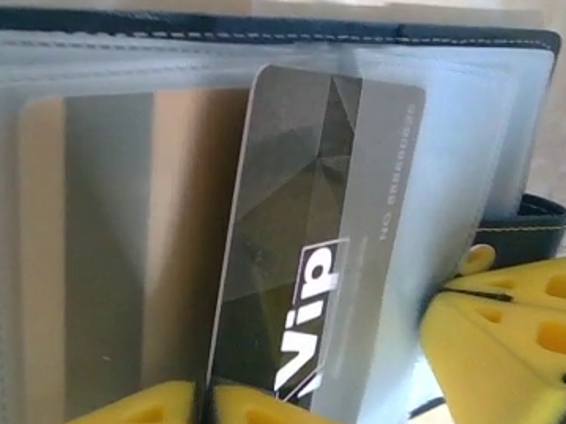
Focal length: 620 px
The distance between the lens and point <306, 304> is 111 mm.
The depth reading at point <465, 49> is 129 mm.
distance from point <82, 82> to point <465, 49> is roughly 83 mm
